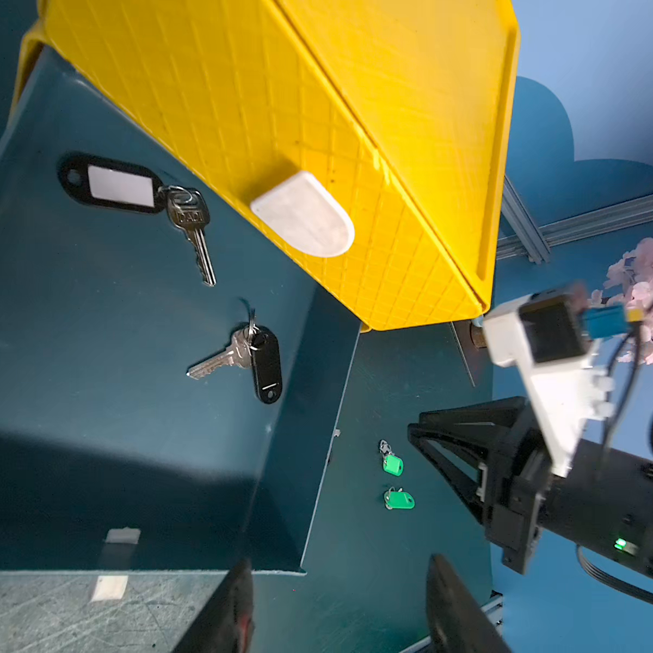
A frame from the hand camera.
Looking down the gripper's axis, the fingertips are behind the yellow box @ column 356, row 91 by 6.9 cm.
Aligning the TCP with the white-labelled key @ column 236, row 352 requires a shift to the left.
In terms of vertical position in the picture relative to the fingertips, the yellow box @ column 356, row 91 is further up.
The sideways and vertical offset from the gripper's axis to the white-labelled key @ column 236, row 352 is 7.3 cm left and 3.1 cm down.
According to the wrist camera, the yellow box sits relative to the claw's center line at 10.3 cm up.
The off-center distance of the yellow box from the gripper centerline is 0.5 cm right.
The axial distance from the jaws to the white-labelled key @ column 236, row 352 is 16.6 cm.
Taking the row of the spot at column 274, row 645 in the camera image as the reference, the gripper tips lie above it.
